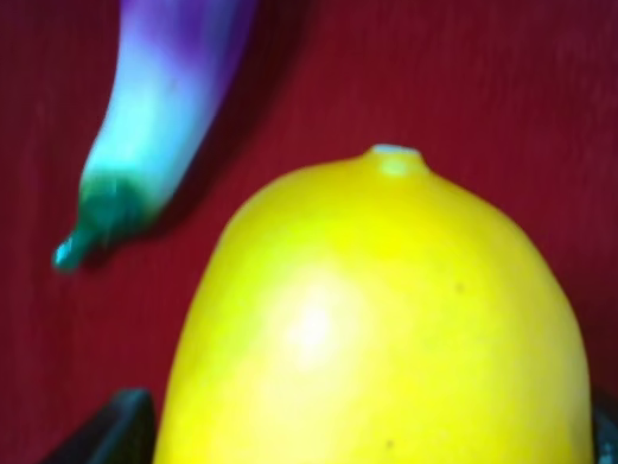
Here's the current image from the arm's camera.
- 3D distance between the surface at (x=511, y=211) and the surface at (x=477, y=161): 25 mm
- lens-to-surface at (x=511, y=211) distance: 291 mm
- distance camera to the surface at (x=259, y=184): 279 mm
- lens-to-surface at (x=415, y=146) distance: 284 mm
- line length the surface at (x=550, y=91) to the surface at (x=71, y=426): 243 mm
